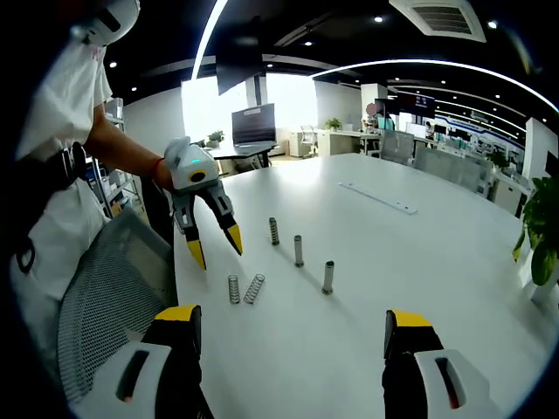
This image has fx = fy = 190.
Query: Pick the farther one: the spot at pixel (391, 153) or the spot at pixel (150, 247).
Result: The spot at pixel (391, 153).
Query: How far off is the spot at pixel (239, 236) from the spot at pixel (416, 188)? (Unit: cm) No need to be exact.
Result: 68 cm.
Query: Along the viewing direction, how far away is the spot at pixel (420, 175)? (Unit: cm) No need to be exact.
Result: 76 cm.
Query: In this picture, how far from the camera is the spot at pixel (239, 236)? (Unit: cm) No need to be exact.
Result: 30 cm.
